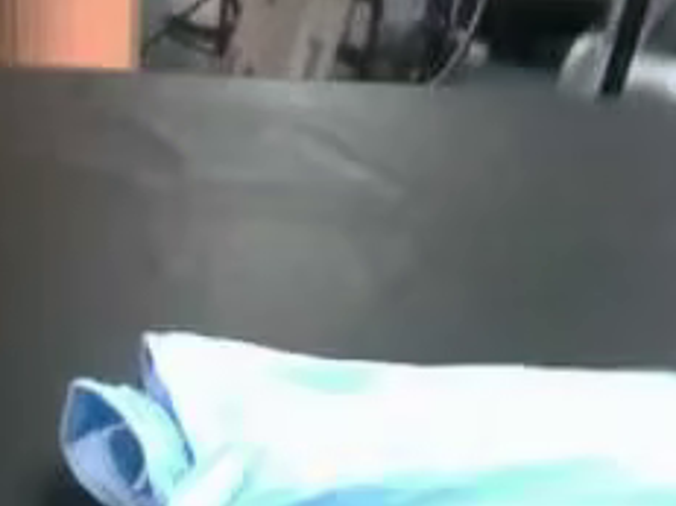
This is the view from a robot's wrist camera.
(1) depth from camera for the spot at (323,51)
In cm, please. Digits only.
Solution: 253.7
(2) Checking: how far is the spot at (24,194) from my camera right now (cm)? Digits only.
Solution: 39.9
(3) Compute the depth of the spot at (396,434) in camera coordinates. In cm, please. Digits only.
Solution: 26.2
